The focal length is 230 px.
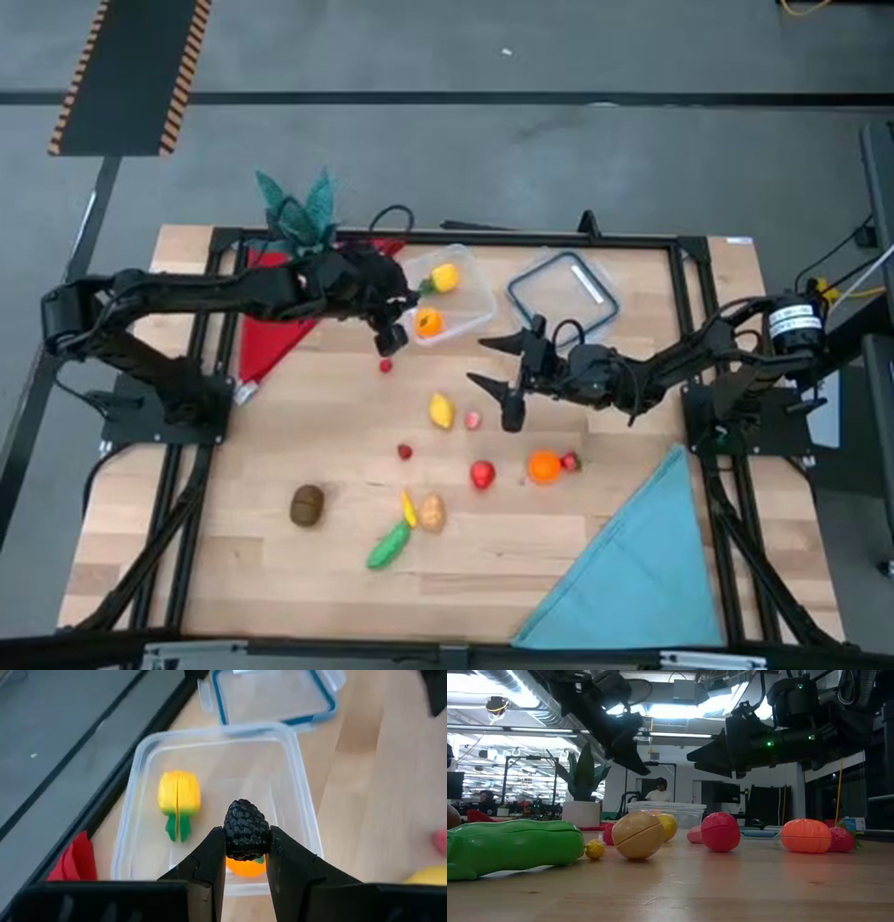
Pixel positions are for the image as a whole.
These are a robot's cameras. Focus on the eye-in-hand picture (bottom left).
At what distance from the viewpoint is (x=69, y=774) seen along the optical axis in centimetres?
130.6

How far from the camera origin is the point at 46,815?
1.196 m

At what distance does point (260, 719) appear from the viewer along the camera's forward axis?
331 mm

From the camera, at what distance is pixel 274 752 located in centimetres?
30.3

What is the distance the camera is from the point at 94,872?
9.81 inches

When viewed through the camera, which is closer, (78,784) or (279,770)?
(279,770)

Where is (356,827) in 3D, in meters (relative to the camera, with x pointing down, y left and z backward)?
(0.031, -0.142, -0.244)

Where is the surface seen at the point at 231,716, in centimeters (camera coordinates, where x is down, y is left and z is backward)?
(-12.4, -0.8, -34.2)

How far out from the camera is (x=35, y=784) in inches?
58.29

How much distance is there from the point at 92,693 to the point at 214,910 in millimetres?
2330

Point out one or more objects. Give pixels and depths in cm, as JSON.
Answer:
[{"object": "blackberry", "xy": [246, 830], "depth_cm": 9.6}, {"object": "tupperware", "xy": [303, 821], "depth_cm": 18.7}]

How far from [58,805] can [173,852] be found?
1287 millimetres

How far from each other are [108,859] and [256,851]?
8.82 inches

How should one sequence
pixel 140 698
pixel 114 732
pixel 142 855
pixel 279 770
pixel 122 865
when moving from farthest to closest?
pixel 140 698 > pixel 114 732 > pixel 279 770 > pixel 142 855 > pixel 122 865

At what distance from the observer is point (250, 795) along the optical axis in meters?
0.277

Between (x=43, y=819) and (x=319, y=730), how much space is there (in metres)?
1.418

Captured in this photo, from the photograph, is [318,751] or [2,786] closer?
[318,751]

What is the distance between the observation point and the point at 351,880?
6.1 cm
